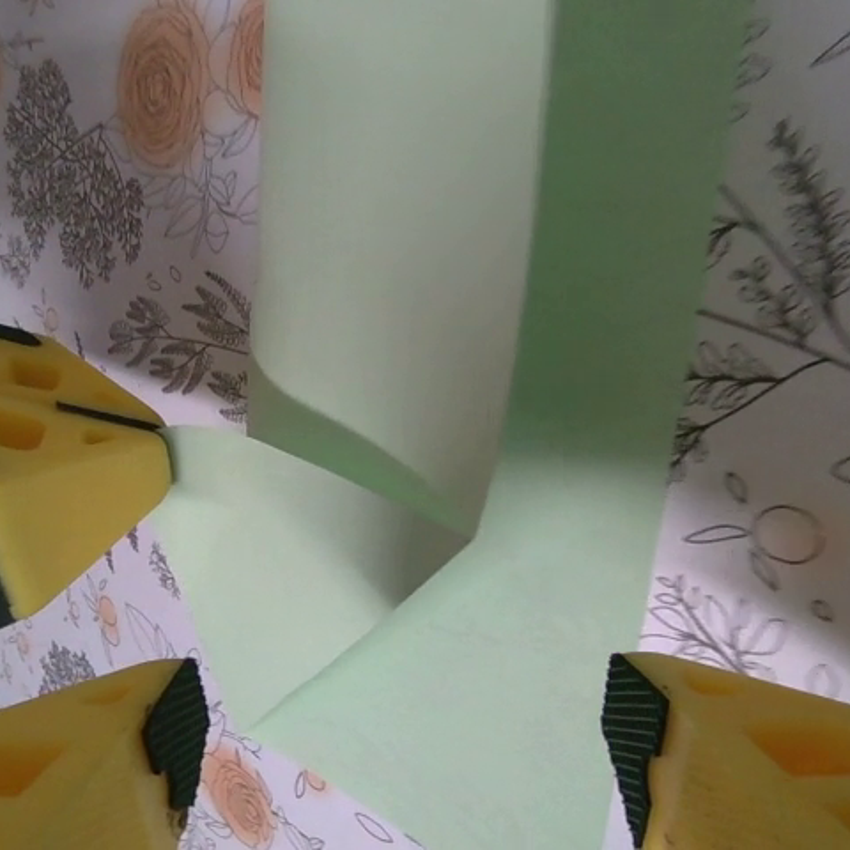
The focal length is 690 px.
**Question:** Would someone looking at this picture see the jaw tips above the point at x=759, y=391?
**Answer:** no

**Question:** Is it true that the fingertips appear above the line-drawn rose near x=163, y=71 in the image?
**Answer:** no

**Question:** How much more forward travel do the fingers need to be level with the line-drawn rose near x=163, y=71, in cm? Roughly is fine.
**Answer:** around 13 centimeters

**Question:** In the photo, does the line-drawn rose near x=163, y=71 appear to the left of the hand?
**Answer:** yes

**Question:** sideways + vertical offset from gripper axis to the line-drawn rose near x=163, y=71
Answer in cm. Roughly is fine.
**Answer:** left 6 centimeters, up 8 centimeters

